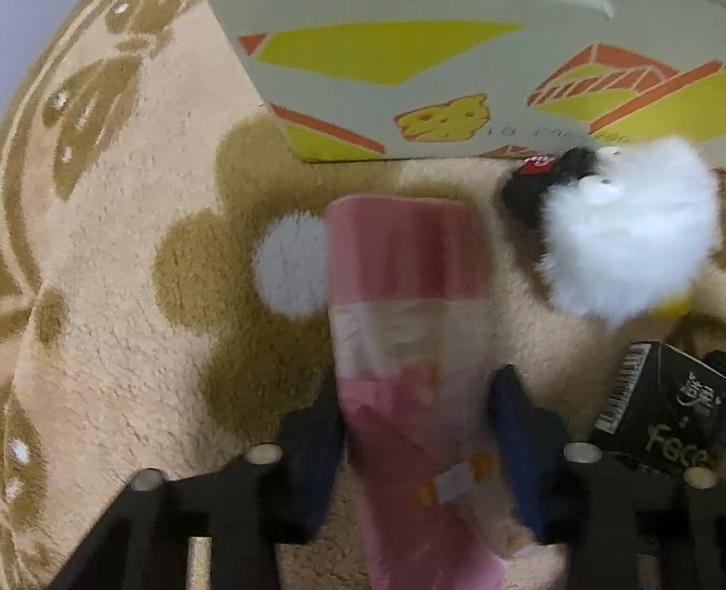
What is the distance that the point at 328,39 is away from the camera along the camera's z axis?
0.248 feet

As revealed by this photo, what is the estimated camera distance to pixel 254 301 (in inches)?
5.31

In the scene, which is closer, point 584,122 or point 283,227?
point 584,122

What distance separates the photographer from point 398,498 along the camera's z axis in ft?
0.323

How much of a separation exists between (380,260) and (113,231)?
0.117m

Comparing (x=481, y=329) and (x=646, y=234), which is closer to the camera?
(x=646, y=234)

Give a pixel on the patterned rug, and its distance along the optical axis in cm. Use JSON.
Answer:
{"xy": [117, 303], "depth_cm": 14.0}

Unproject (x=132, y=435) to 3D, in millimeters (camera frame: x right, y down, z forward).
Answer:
(-88, 53, 130)

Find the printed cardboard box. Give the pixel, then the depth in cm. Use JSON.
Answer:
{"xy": [494, 58], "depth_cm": 7.8}

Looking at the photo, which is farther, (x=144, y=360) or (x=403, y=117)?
(x=144, y=360)

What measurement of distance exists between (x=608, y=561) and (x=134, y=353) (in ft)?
0.503

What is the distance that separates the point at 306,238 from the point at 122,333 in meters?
0.082

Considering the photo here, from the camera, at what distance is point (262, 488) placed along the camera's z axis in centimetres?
7.5

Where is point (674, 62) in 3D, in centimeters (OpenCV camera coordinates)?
(7.3, -5.6, 6.5)

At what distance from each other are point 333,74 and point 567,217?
69 millimetres

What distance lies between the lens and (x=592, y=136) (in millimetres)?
107

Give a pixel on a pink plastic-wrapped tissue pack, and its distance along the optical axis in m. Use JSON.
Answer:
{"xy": [408, 303], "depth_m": 0.105}

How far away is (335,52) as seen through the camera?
81mm

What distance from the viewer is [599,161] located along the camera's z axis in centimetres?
9.2

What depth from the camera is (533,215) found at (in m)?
0.115
